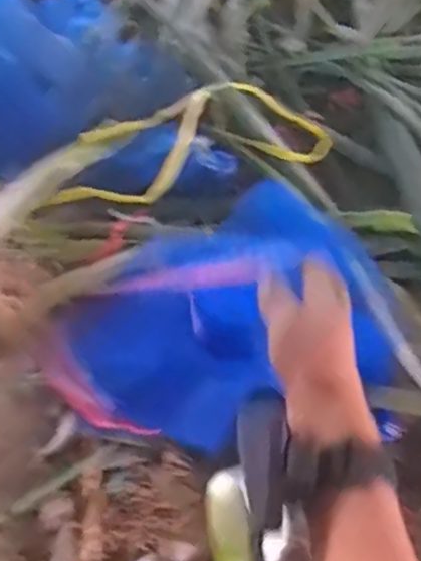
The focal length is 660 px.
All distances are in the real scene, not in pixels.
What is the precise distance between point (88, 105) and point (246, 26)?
0.258m

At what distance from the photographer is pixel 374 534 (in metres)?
0.341

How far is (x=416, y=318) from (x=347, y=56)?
1.283ft

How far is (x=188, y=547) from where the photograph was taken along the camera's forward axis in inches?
25.09

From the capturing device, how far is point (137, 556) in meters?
0.632

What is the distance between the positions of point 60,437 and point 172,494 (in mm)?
127

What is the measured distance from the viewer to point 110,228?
77.5cm

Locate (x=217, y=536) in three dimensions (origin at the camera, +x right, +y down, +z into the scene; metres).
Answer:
(0.007, 0.245, 0.628)

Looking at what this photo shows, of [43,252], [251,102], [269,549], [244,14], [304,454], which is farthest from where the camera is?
[244,14]

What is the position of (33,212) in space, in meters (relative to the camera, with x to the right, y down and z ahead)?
(-0.204, -0.078, 0.768)

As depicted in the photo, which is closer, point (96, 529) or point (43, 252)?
point (96, 529)

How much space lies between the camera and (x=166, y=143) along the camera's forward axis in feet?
2.664

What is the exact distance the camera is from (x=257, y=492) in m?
0.374

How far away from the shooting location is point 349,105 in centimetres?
90.4

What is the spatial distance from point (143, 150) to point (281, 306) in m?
0.409

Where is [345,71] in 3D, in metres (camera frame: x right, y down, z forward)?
(0.183, -0.283, 0.898)

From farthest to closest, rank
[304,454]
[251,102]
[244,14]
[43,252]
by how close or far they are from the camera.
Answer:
[244,14] > [251,102] > [43,252] > [304,454]

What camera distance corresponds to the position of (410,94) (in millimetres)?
885

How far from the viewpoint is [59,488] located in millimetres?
657

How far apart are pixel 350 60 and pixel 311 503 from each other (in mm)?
696

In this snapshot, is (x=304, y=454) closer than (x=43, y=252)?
Yes

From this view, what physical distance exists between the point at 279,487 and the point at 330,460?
0.106 feet

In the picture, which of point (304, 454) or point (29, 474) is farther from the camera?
point (29, 474)
